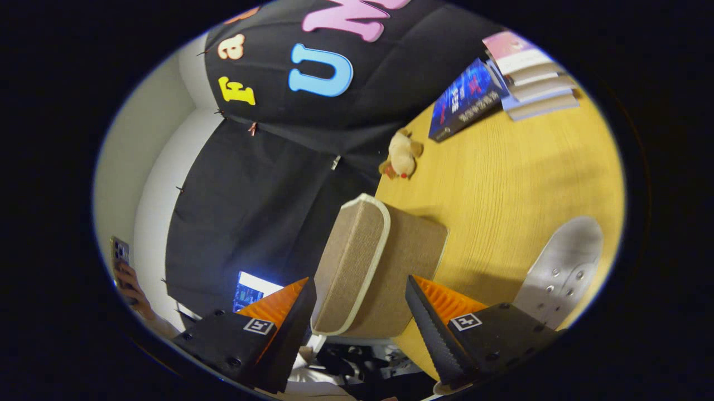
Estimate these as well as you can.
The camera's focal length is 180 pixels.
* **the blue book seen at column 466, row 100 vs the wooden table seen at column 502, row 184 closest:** wooden table
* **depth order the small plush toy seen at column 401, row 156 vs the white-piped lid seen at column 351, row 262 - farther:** small plush toy
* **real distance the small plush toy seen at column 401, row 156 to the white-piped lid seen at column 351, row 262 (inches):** 16.7
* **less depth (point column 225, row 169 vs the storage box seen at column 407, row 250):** storage box seen at column 407, row 250
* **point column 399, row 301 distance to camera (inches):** 10.3
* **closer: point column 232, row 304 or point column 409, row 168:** point column 409, row 168
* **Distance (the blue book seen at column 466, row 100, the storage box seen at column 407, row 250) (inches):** 14.1
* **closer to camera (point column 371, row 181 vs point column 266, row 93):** point column 266, row 93
